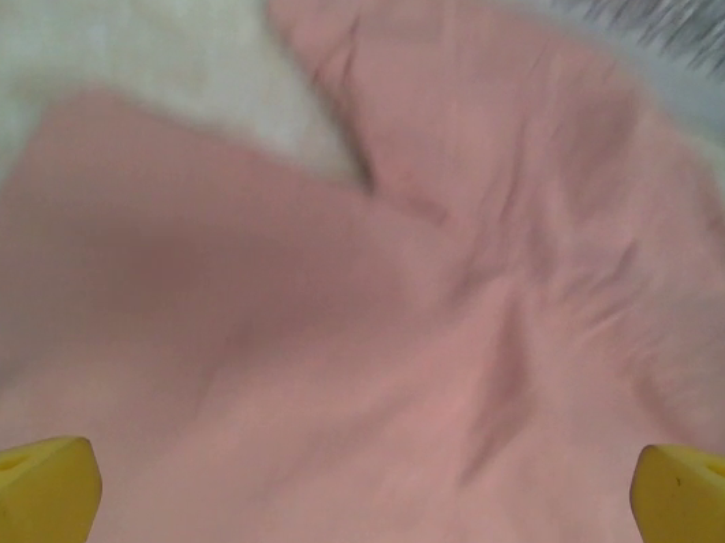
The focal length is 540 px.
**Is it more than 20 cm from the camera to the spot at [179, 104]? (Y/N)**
Y

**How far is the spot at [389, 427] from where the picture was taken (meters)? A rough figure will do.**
The spot at [389, 427] sits about 0.28 m away.

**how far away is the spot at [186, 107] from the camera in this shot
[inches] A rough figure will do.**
Approximately 13 in.

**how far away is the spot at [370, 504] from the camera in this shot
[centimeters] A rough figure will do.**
Somewhere near 26 cm.

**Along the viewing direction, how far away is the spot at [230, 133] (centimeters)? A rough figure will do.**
About 32 cm from the camera.

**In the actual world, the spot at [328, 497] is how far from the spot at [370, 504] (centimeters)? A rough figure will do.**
Just about 2 cm.

